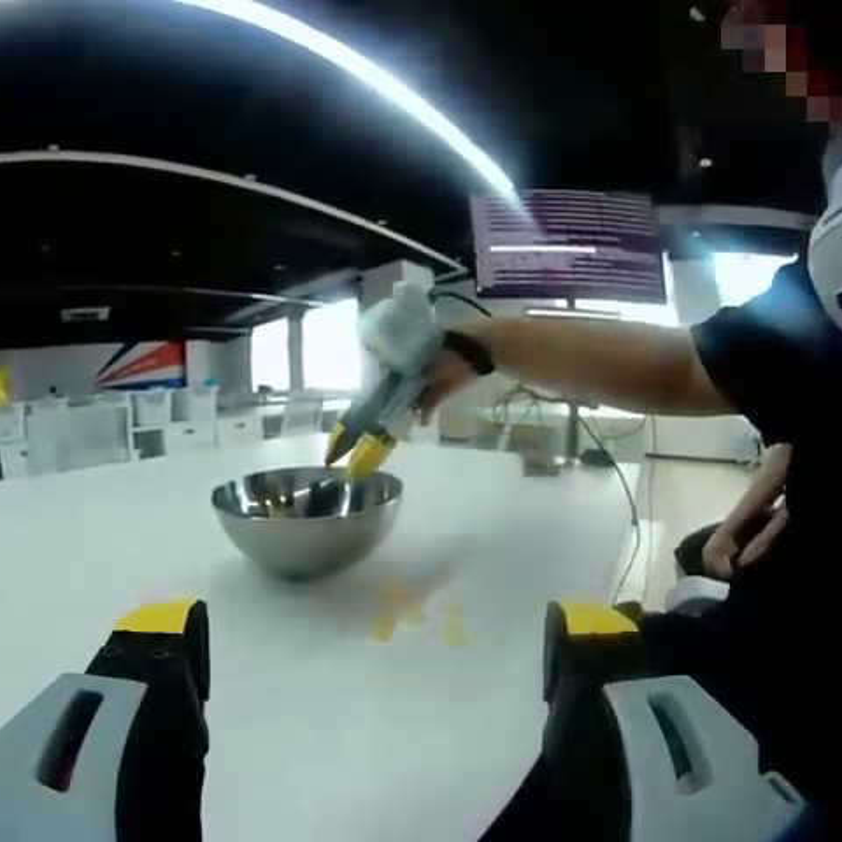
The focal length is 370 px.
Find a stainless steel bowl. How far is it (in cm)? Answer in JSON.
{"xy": [304, 521], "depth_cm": 28.4}
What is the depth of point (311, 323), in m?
5.48
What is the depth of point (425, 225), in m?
3.72
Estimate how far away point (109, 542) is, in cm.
40.1
